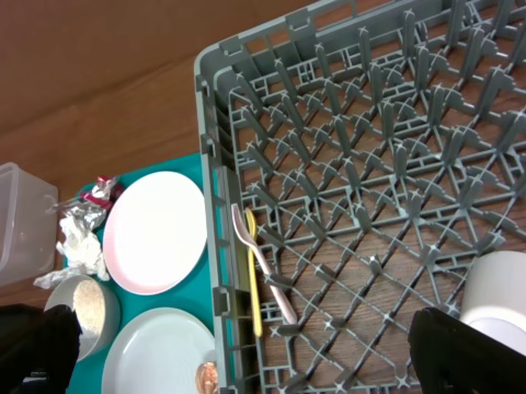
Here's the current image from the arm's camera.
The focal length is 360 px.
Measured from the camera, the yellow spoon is 468 millimetres away.
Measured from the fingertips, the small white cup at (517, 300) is 268 millimetres away.
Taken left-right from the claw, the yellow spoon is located 4 millimetres to the right.
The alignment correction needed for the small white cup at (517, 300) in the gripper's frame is 204 millimetres to the right and 110 millimetres down.
